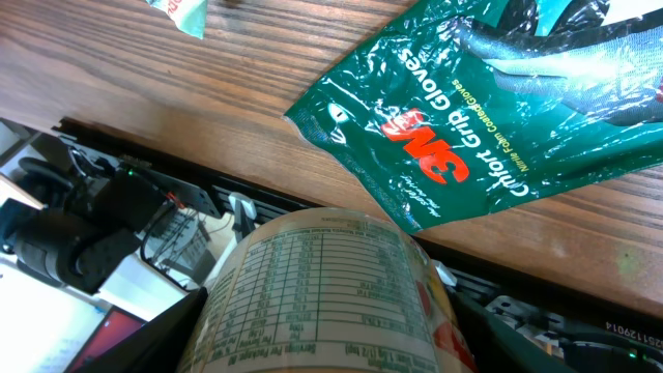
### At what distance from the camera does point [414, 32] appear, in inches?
6.0in or so.

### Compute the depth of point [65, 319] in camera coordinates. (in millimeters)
The depth is 2582mm.

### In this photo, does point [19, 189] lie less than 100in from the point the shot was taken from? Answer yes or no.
yes

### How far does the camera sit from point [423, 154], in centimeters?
Approximately 20.4cm.

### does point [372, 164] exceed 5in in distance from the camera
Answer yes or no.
yes

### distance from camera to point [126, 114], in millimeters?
That's 352mm.

